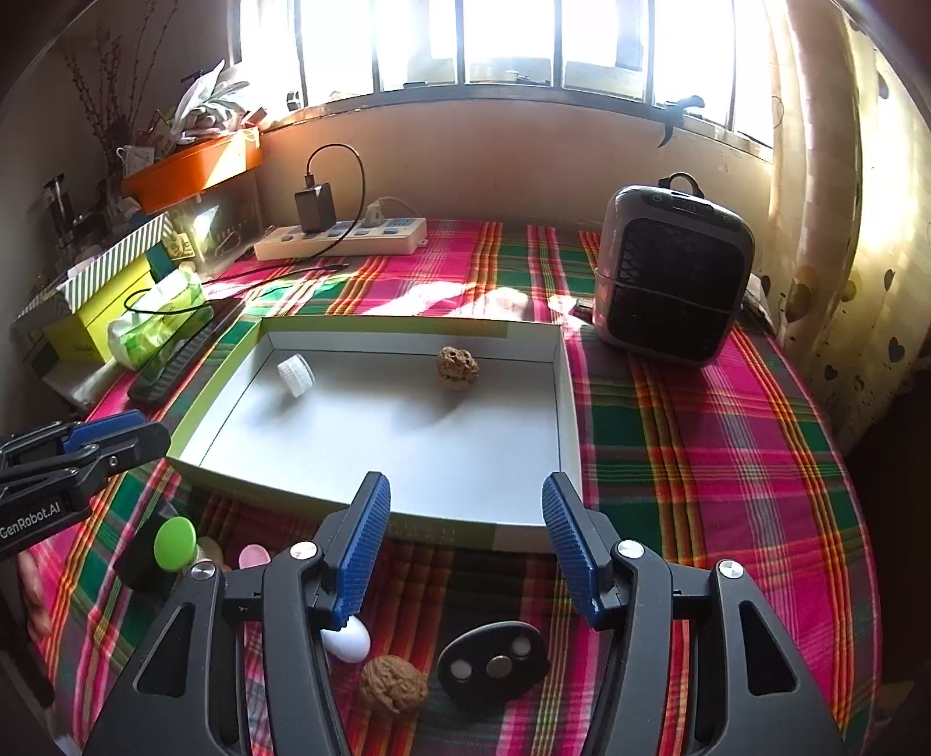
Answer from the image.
- gripper aperture needed for the wrinkled brown walnut located at [458, 367]?
(A) 0.053 m
(B) 0.100 m
(C) 0.028 m
- (C)
- Say how far the shallow white tray located at [568, 419] is from the white bottle cap located at [295, 375].
(A) 0.179 m
(B) 0.085 m
- (A)
- Taking depth into account, what's the distance between the dark portable heater located at [670, 274] and the plaid-covered desk located at [728, 466]?
(A) 0.267 m
(B) 0.138 m
- (B)
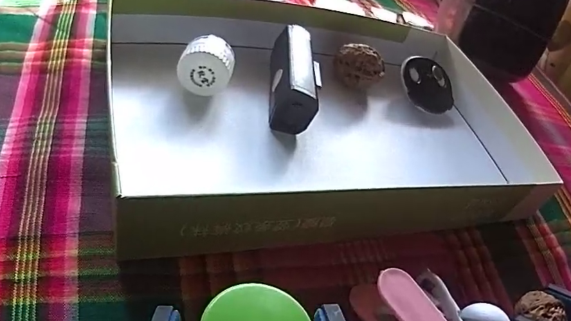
- gripper aperture needed for the white cap located at [206, 64]?
(A) 0.027 m
(B) 0.052 m
- (A)
- Say how far the walnut located at [360, 66] is from the white cap located at [206, 64].
(A) 0.029 m
(B) 0.053 m
(C) 0.016 m
(D) 0.097 m
- (D)
- Taking depth into account, what's the distance between the shallow green-sided box located at [317, 216] and the black disc located at [429, 83]?
(A) 0.292 m
(B) 0.165 m
- (B)
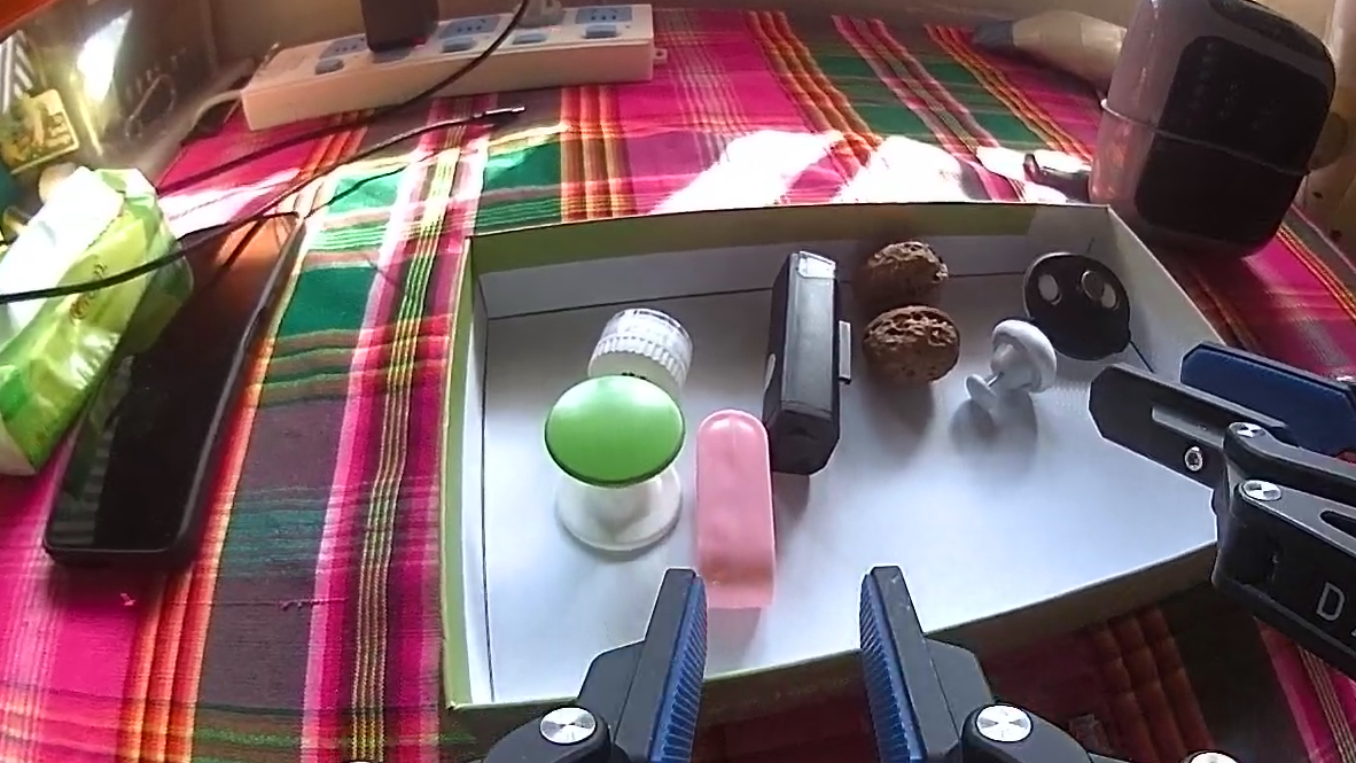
- gripper aperture needed for the pink clip located at [737, 508], in m?
- 0.018 m
- Say how far the pink clip located at [737, 508] is from the plaid tablecloth located at [209, 721].
(A) 0.154 m
(B) 0.325 m
(C) 0.687 m
- (A)
- Taking depth into account, what's the distance between the small heater located at [1213, 118] and the small white cap located at [641, 350]?
(A) 0.141 m
(B) 0.265 m
- (B)
